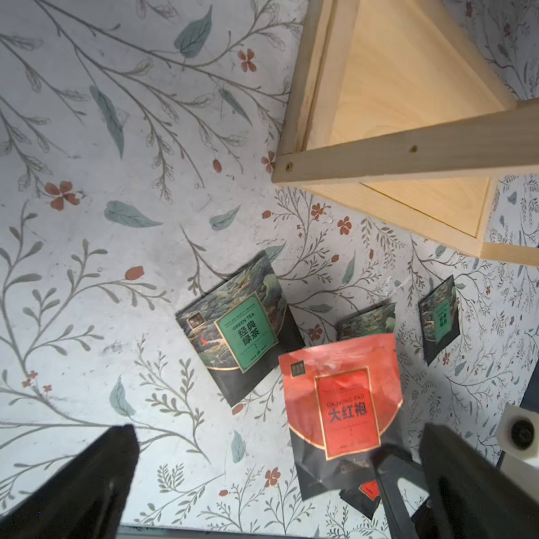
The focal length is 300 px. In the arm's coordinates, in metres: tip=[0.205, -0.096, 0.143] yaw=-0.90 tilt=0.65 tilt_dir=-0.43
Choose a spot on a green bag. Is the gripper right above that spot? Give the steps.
Green bag: at (240, 333)
Spot straight below the gripper: (165, 317)
Error right in the image ≈ 0.052 m
Error up in the image ≈ -0.021 m
Image right, in the arm's axes = (cos(yaw), sin(yaw)) = (cos(-0.90), sin(-0.90)) = (0.622, -0.783)
Image up, in the arm's axes = (-sin(yaw), cos(yaw)) = (0.783, 0.622)
Move = error right × image right + error up × image up = 0.052 × (0.622, -0.783) + (-0.021) × (0.783, 0.622) = (0.016, -0.054) m
Goal = tip + move = (0.205, -0.096) + (0.016, -0.054) = (0.221, -0.150) m
Length of the move = √(0.016² + (-0.054)²) = 0.056 m
Lined up (within 0.02 m)? 0.056 ≥ 0.02, so no
